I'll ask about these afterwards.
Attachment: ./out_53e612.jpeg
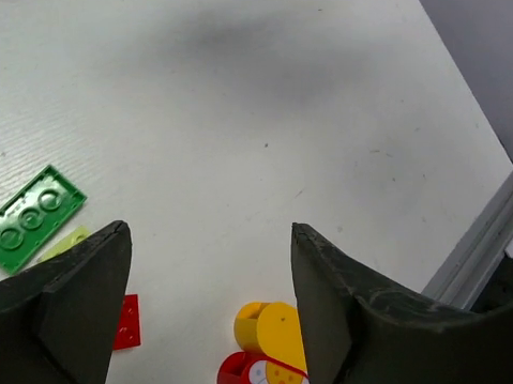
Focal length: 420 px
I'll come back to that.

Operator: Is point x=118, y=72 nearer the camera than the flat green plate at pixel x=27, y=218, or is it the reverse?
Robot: The flat green plate at pixel x=27, y=218 is closer.
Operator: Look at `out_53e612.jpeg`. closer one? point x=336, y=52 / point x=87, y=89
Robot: Point x=87, y=89 is closest.
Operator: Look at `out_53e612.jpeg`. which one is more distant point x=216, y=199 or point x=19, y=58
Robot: That would be point x=216, y=199.
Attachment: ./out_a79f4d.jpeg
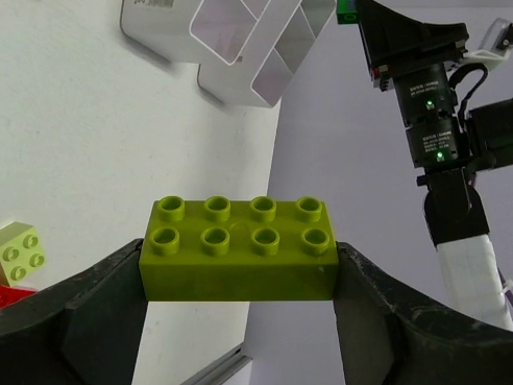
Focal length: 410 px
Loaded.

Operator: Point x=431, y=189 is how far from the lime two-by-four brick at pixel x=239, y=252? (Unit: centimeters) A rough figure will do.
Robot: Close to 37 cm.
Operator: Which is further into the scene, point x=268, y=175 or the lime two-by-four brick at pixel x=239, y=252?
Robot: Point x=268, y=175, by depth.
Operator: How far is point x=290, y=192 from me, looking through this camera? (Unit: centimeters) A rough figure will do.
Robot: About 85 cm from the camera.
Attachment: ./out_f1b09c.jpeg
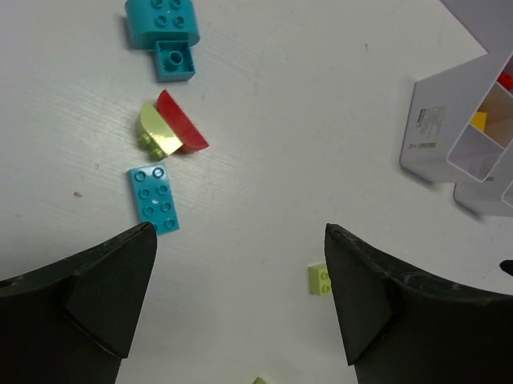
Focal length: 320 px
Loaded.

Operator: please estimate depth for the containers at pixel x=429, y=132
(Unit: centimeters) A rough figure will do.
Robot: Looks like 43 cm.
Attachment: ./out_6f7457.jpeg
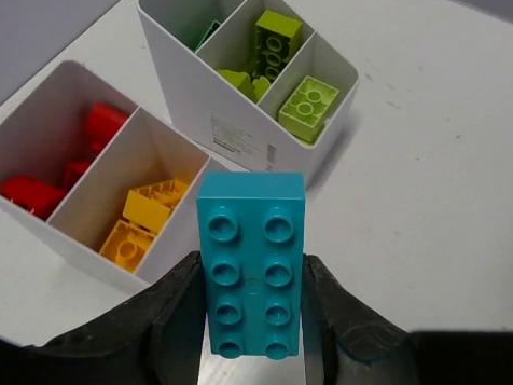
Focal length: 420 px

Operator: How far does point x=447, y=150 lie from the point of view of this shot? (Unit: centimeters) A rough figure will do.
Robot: Roughly 40 cm.
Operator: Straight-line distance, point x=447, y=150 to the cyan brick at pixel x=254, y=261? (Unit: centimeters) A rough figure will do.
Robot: Looks like 34 cm.
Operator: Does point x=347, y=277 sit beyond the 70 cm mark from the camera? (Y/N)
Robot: N.
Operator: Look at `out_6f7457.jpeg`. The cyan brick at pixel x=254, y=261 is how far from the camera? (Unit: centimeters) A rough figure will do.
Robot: Looks like 13 cm.
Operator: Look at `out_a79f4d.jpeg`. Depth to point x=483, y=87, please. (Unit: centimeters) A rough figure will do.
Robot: Roughly 74 cm from the viewpoint.
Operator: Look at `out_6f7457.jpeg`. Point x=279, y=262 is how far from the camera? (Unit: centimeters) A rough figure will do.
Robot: 12 cm or so.
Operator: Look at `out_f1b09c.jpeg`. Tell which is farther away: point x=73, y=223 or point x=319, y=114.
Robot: Point x=319, y=114 is farther.
